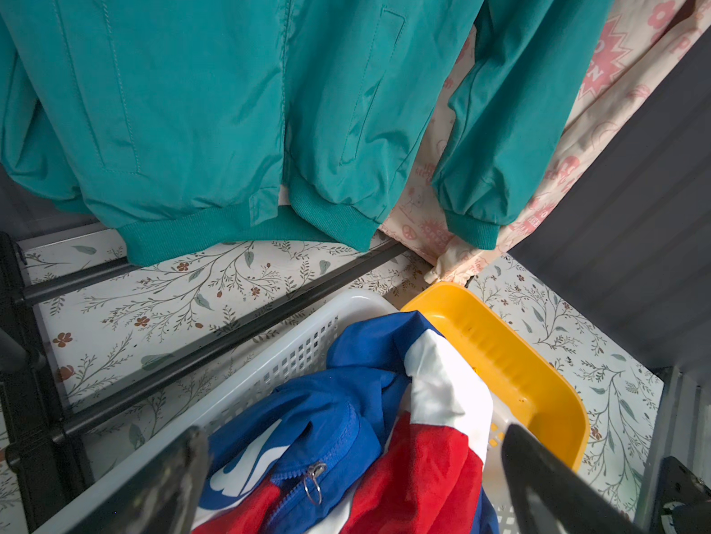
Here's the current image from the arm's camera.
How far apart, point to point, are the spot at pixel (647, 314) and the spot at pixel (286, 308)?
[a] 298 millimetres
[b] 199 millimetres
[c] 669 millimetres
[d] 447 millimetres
[c] 669 millimetres
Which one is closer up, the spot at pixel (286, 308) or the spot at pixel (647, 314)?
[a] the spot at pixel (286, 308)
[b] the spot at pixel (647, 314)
[a] the spot at pixel (286, 308)
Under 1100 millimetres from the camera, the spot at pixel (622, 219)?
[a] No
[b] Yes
[b] Yes
